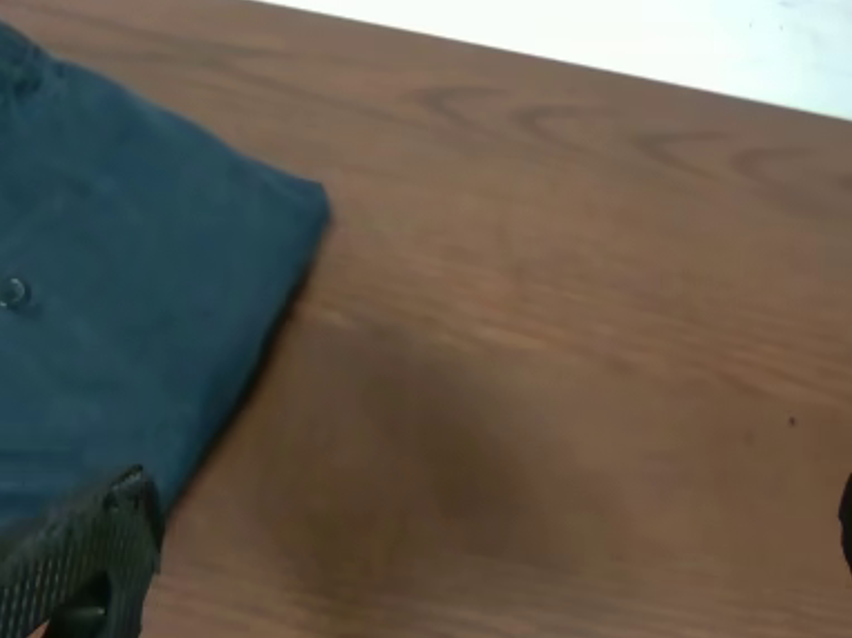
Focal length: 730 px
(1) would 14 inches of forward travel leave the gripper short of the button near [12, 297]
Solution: no
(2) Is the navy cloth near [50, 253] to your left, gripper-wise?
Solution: yes
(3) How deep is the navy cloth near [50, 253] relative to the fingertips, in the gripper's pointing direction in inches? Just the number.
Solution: 10.0
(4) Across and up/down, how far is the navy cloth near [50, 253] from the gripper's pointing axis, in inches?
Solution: 9.1 left / 3.7 down
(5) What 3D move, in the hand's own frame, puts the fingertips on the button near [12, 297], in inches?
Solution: 9.4 left / 4.1 down / 9.0 forward
